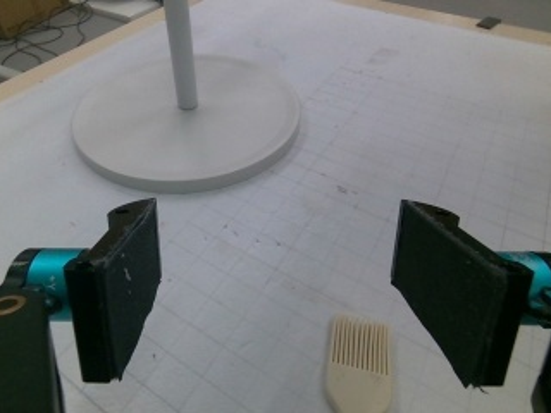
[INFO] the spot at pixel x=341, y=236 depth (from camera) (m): 0.261
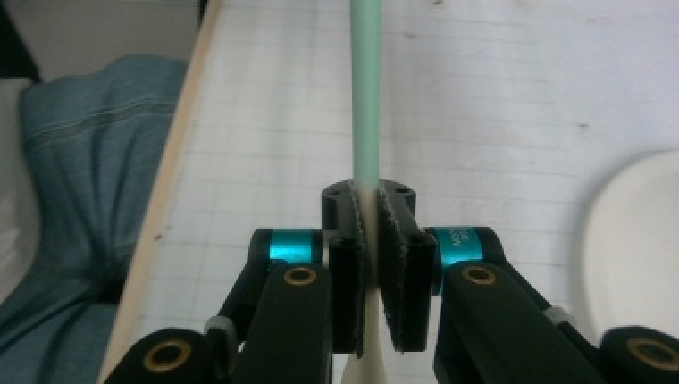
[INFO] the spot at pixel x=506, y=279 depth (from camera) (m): 0.070
